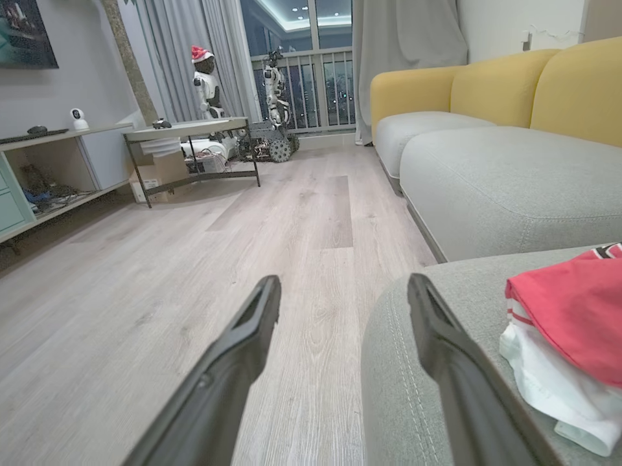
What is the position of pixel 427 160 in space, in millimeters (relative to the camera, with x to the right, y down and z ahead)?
(413, -255, 1116)

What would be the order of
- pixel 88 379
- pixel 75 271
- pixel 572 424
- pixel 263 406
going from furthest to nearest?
pixel 75 271 > pixel 88 379 > pixel 263 406 > pixel 572 424

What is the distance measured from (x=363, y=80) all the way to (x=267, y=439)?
3.285 metres

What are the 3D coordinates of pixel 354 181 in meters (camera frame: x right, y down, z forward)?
(0.288, -0.335, 2.120)

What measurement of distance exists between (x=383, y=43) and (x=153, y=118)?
2169 millimetres

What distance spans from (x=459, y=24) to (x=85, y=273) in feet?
11.281

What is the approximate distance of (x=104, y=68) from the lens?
8.235ft

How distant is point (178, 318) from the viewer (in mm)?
1005

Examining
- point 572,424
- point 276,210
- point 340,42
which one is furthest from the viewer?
point 340,42

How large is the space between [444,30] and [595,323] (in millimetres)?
3417

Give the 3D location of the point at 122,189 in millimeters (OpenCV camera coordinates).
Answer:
(-1393, -319, 2546)

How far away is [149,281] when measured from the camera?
1.252m

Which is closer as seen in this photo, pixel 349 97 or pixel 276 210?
pixel 276 210

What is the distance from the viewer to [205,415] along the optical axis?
0.243 feet

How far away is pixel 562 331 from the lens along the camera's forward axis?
18.6cm

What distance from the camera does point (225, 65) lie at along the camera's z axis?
329.7 centimetres

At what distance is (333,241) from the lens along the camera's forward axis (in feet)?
4.395

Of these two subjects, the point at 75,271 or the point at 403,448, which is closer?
the point at 403,448

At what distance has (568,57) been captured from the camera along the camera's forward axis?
3.776 feet

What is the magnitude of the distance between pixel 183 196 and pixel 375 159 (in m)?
1.489

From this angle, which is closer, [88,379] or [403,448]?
[403,448]

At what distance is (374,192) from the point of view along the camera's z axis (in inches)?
73.04

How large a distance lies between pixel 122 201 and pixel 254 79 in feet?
6.151
